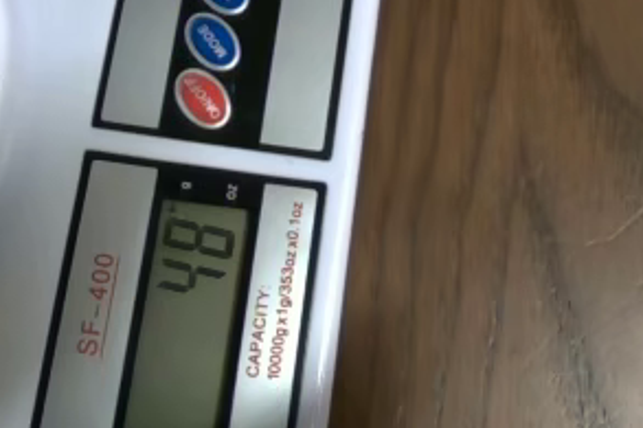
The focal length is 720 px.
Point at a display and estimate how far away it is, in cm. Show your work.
Location: (196, 257)
Edge pixels: (140, 315), (231, 330)
Size in pixels = sqrt((231 - 140)^2 + (330 - 315)^2) = 92 px
Actual size: about 2.0 cm
Distance = focal length * actual size / size in pixels = 720 * 2.0 / 92 = 15.7 cm
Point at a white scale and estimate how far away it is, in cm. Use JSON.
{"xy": [71, 277], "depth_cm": 15.8}
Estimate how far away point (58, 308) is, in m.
0.156
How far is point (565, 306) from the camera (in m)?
0.170
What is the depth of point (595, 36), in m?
0.184
